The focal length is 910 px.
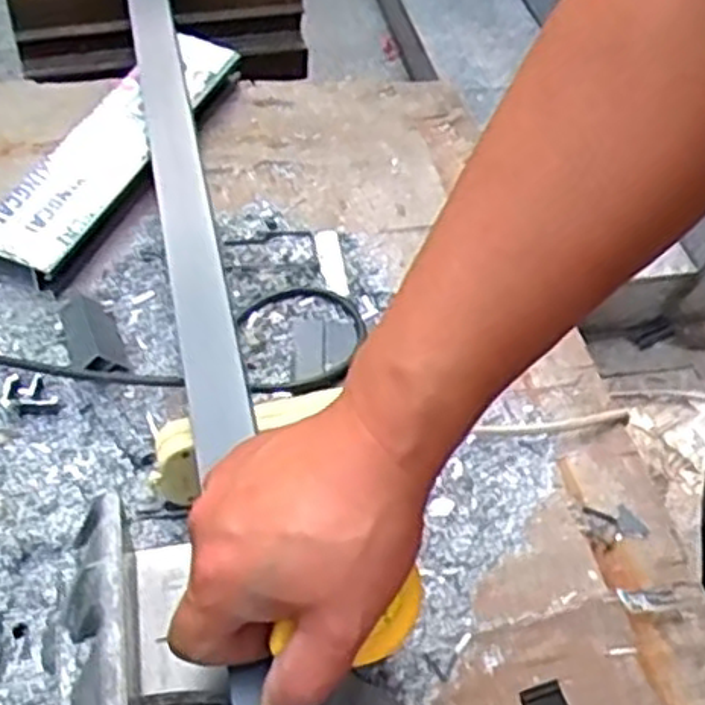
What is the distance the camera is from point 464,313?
0.366 metres

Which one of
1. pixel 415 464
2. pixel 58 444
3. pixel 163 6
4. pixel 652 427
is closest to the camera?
pixel 415 464

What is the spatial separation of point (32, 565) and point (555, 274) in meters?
0.389

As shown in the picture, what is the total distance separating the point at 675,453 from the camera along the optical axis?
154.5cm

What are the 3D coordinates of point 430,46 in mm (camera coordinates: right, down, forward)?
(194, -759, 2270)

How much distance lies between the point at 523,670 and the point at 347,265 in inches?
13.91

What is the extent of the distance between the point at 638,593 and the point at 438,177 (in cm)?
43.3

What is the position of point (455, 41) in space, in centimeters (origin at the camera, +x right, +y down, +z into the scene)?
(25.3, -76.8, 226.4)

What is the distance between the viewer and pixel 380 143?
0.889m

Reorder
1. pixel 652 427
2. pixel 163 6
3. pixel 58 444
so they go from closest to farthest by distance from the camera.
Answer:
1. pixel 58 444
2. pixel 163 6
3. pixel 652 427

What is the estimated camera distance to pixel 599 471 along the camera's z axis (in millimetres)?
646

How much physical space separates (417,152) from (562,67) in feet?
1.765

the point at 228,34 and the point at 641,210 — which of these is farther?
the point at 228,34

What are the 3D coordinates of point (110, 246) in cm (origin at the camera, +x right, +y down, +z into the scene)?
(-20.0, -8.7, 75.0)

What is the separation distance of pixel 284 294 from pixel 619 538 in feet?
1.025

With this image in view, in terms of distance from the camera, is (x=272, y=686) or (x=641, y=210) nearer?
(x=641, y=210)

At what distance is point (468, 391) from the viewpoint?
0.376 meters

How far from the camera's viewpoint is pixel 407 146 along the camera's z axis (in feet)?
2.907

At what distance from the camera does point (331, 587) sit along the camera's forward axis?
37.7cm

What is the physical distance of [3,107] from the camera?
34.27 inches

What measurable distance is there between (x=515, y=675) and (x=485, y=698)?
24mm

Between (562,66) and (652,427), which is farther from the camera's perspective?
(652,427)

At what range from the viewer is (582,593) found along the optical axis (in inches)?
22.98
